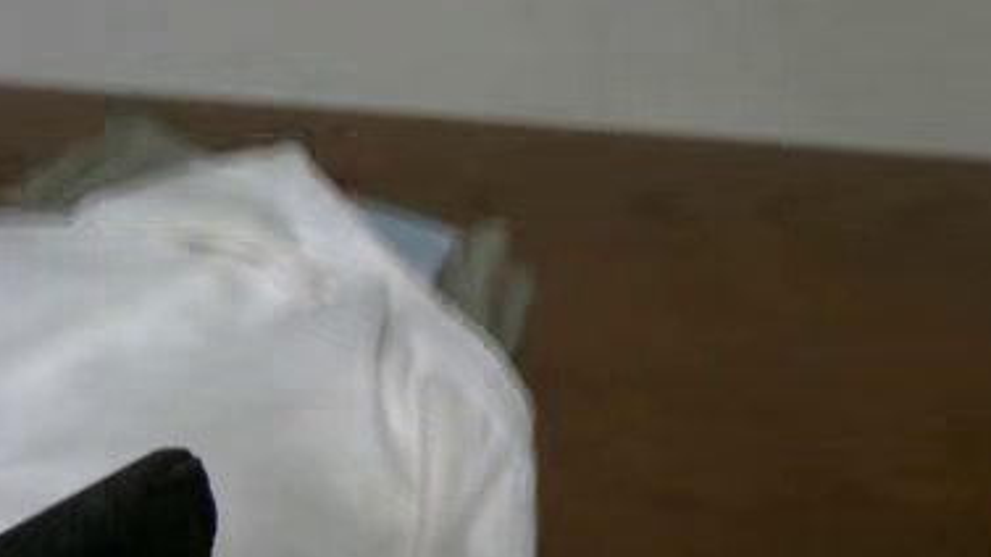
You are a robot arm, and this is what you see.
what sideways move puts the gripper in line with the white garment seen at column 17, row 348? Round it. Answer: 18 centimeters to the left
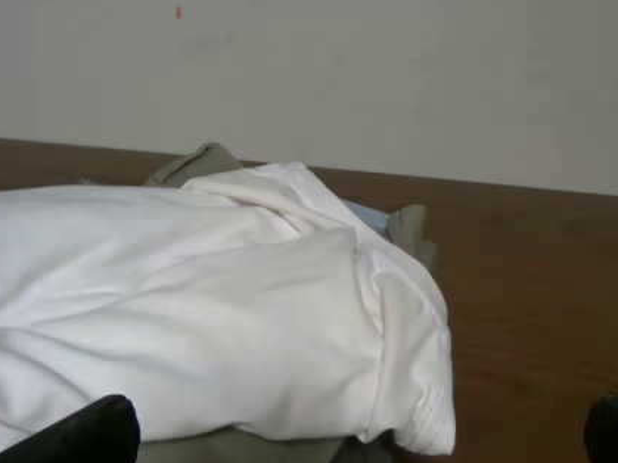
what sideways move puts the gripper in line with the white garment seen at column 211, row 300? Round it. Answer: 7 centimeters to the left
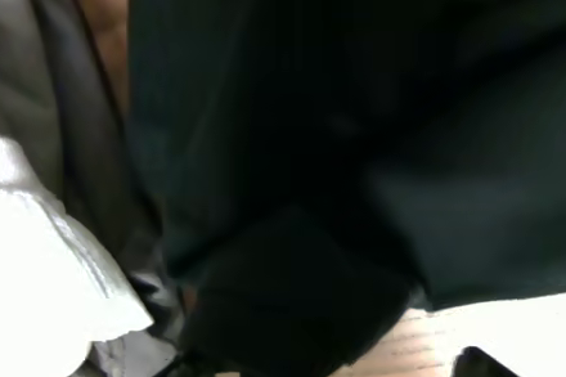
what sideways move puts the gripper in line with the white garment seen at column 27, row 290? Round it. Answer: 9 centimeters to the left
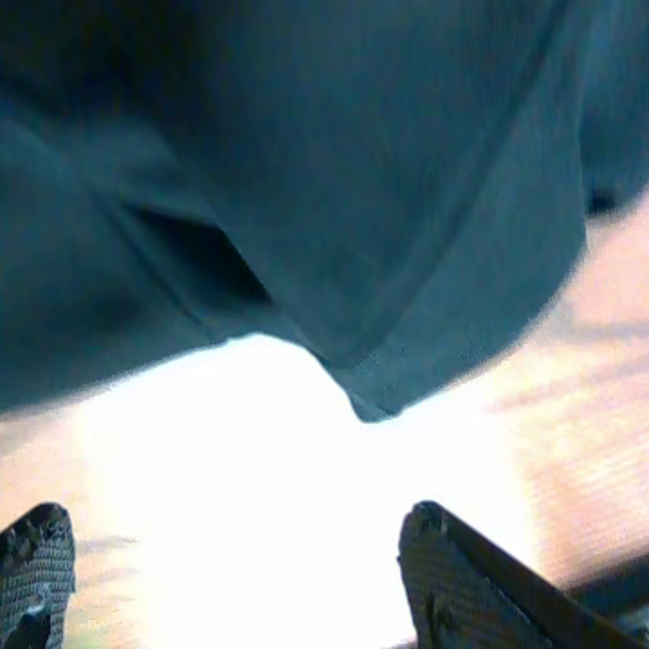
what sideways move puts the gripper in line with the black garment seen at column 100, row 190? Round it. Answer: 3 centimeters to the left
